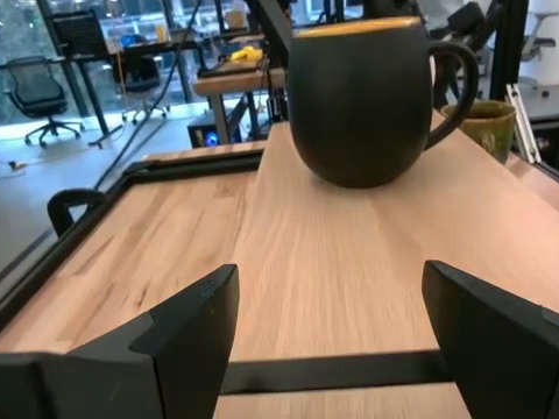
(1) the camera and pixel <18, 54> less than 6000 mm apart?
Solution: yes
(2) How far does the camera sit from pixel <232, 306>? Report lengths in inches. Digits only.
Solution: 3.8
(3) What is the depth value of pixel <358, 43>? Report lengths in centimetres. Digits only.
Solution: 23.0
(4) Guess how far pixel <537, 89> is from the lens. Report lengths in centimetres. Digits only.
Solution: 381.2
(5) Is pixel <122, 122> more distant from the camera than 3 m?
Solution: yes
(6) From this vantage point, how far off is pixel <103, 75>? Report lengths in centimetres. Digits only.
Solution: 447.4
